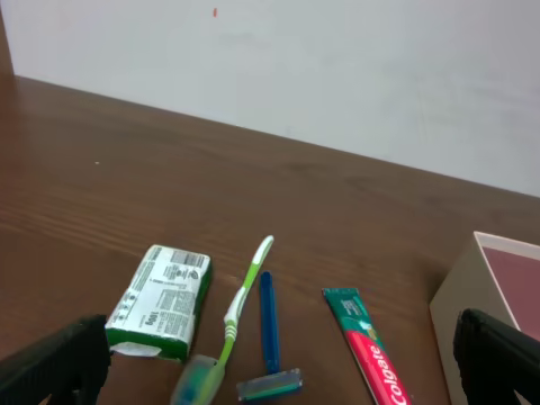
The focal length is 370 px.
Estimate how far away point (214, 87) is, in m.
0.595
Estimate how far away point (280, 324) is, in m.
0.298
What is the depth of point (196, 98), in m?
0.609
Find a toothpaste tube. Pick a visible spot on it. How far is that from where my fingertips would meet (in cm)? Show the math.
Where the fingertips would meet: pixel (271, 332), depth ≈ 9.5 cm
Toothpaste tube: pixel (372, 359), depth ≈ 26.7 cm
Ahead = object depth - fingertip depth = 26.7 - 9.5 = 17.2 cm
Right of the fingertips ≈ 7.3 cm
Down from the fingertips ≈ 8.1 cm
Total distance = √(ahead² + right² + down²) = √(17.2² + 7.3² + 8.1²) = 20.4 cm
